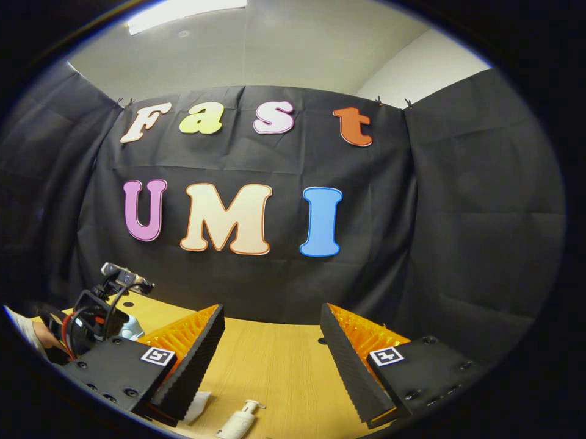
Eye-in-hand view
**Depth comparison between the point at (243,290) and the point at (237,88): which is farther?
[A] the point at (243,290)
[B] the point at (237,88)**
B

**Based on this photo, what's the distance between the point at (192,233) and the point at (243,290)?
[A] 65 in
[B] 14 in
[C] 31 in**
B

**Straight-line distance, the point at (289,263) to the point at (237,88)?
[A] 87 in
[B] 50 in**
B

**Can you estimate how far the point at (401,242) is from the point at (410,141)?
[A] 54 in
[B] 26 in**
B

